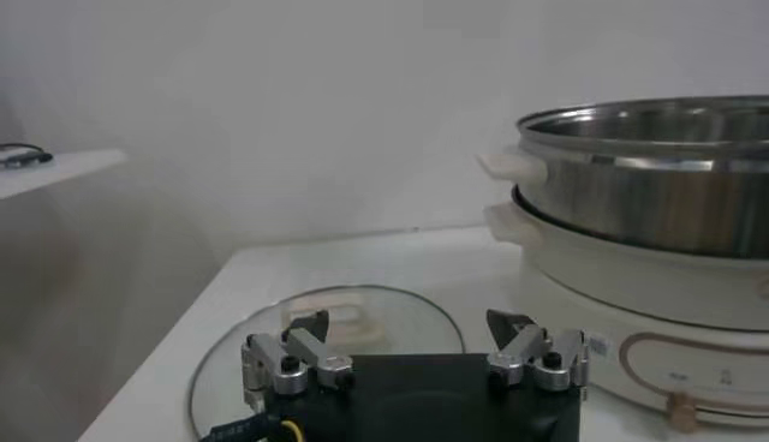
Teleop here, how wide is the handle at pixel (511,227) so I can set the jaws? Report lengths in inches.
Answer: 1.3 inches
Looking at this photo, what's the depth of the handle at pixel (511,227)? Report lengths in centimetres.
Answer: 36.3 centimetres
